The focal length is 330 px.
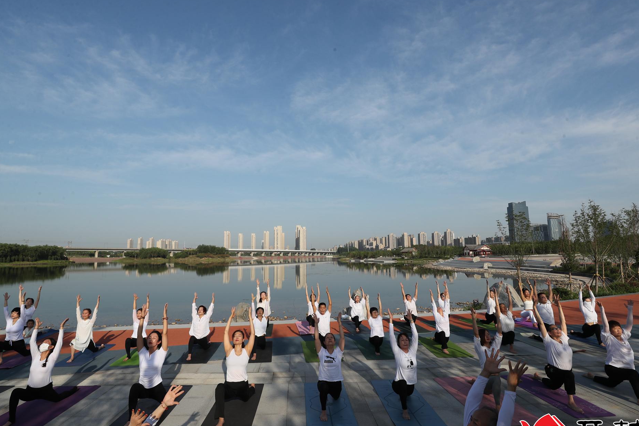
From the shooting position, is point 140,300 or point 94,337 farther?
point 140,300

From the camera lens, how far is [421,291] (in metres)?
31.4

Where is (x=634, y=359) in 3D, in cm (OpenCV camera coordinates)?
(854, 399, 927)

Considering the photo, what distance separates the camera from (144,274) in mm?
53186

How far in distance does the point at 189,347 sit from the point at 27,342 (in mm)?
6279

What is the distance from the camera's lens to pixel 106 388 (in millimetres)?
7436

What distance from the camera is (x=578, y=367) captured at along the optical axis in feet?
28.7

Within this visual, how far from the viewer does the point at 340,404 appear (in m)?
6.55

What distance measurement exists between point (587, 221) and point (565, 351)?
71.4 feet

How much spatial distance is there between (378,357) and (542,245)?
63135 millimetres

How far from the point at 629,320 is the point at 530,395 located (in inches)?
112

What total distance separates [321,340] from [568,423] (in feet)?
15.9

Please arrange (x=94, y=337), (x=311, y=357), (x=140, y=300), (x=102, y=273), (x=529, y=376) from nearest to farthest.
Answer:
(x=529, y=376)
(x=311, y=357)
(x=94, y=337)
(x=140, y=300)
(x=102, y=273)

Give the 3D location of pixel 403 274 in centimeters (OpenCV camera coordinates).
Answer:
(1314, 971, 5248)

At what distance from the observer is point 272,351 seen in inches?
403

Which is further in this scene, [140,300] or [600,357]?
[140,300]

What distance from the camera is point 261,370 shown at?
8596mm

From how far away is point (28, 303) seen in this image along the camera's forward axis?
10027 mm

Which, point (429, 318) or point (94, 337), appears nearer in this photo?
point (94, 337)

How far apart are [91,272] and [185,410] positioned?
228 ft

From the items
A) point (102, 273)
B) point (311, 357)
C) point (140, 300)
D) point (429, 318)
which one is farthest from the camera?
point (102, 273)

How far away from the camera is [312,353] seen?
9.93 m

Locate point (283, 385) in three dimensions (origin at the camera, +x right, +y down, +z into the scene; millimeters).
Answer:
(-850, 3967, 7572)
